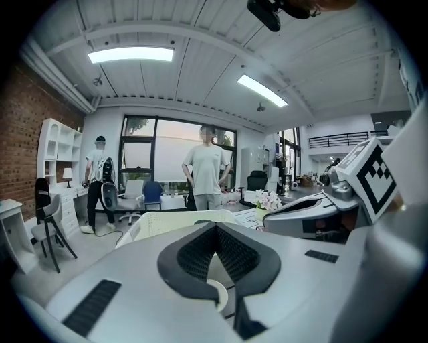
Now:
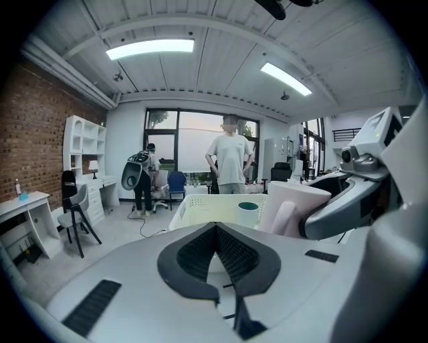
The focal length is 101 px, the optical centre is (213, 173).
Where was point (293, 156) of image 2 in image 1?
[269, 164]
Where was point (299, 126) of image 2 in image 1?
[275, 135]
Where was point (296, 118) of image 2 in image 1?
[272, 128]
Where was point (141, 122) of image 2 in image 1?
[118, 128]
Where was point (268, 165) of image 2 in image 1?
[245, 173]
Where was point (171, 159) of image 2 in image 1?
[147, 167]
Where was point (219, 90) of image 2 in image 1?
[197, 99]
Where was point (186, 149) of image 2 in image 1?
[163, 157]
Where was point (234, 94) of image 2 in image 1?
[212, 104]
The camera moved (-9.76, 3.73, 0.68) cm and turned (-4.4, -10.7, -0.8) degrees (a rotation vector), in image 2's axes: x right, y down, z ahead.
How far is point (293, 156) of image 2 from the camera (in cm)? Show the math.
Match in image 1: (269, 164)
Lens distortion: too large to triangulate
Depth by eye: about 270.4 cm
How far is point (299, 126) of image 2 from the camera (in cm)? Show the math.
Match in image 1: (275, 135)
Lens distortion: too large to triangulate
Depth by eye: about 331.3 cm
